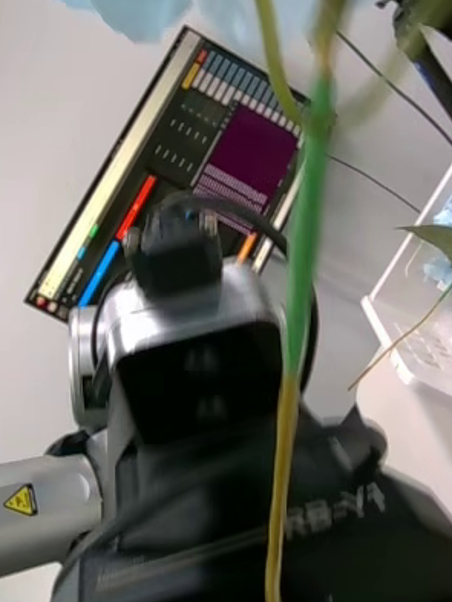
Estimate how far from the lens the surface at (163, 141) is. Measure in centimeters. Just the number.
211.6
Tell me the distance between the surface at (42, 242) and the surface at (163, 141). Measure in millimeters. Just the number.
668
